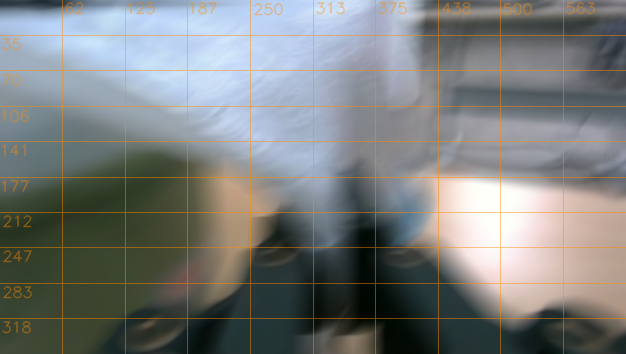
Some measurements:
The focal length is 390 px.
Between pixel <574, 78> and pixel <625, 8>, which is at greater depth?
Pixel <574, 78>.

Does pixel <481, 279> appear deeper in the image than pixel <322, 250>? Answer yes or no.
Yes.

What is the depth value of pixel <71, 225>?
14.3 cm.

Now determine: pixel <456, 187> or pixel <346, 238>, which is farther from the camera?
Pixel <456, 187>.

